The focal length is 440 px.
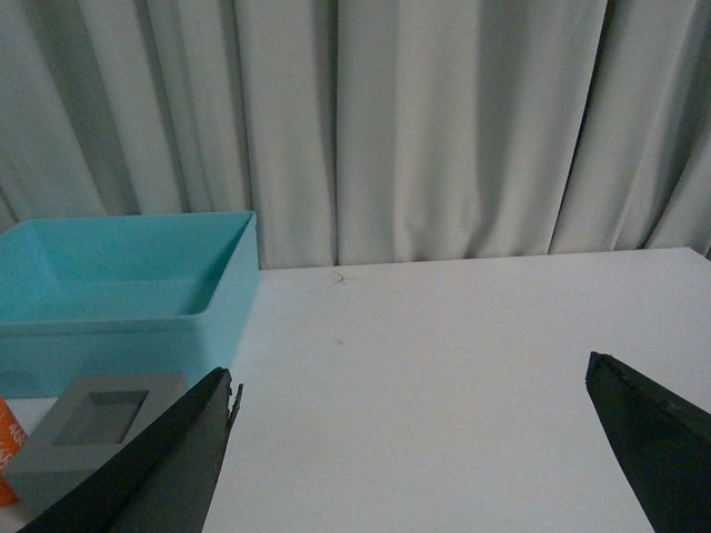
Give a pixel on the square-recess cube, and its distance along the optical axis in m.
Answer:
(94, 426), 0.339 m

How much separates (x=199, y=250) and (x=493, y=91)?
433 millimetres

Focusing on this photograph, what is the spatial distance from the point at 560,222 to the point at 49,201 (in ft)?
2.323

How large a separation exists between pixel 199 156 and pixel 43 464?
380 millimetres

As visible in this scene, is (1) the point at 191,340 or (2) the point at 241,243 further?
(2) the point at 241,243

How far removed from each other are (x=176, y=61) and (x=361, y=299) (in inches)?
14.02

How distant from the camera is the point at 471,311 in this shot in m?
0.558

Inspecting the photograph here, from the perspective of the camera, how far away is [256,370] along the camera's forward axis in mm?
478

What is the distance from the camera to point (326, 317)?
55.5cm

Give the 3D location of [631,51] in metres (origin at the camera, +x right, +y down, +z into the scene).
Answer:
(0.315, -0.252, 0.500)

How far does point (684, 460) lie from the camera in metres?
0.074

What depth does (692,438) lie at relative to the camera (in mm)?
72

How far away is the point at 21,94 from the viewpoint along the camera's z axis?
1.666ft

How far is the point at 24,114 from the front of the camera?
520 mm

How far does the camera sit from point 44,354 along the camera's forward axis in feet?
1.350

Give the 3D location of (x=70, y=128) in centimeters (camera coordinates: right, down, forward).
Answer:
(-35.1, -17.7, 53.9)

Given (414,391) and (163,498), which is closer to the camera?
(163,498)

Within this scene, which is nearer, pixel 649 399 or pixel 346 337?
pixel 649 399
